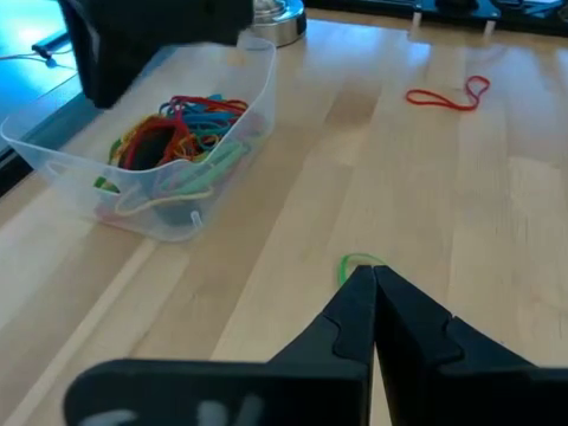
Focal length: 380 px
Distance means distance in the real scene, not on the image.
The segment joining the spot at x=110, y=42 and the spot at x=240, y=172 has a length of 15.1 centimeters.
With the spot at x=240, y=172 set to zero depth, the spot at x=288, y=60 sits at 14.9 centimeters.
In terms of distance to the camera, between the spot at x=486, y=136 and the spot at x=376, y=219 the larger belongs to the spot at x=486, y=136.
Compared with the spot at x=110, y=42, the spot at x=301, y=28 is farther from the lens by 31.2 centimeters.
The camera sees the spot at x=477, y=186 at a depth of 32.7 centimeters.
